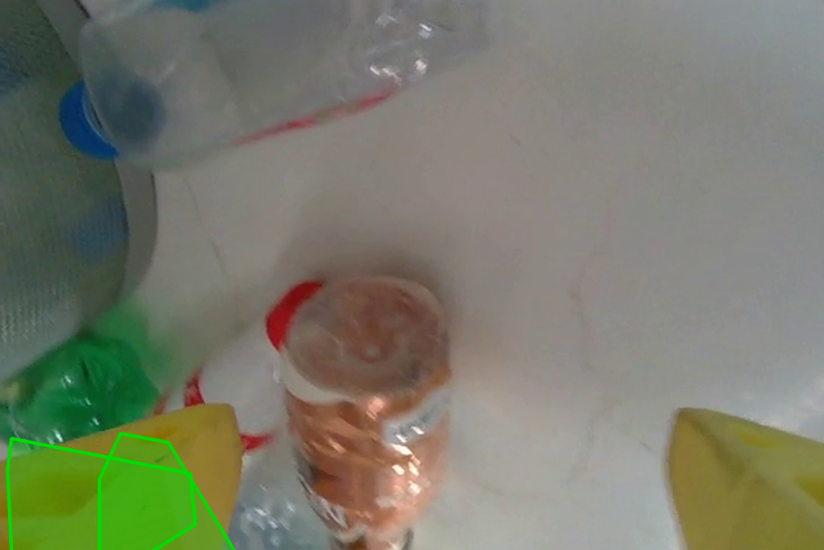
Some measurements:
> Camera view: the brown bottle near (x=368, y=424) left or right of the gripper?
left
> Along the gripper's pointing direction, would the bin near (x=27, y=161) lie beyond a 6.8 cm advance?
yep
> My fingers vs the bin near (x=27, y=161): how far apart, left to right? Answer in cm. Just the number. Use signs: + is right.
-15.6
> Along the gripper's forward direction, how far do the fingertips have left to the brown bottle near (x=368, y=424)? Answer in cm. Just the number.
6.3
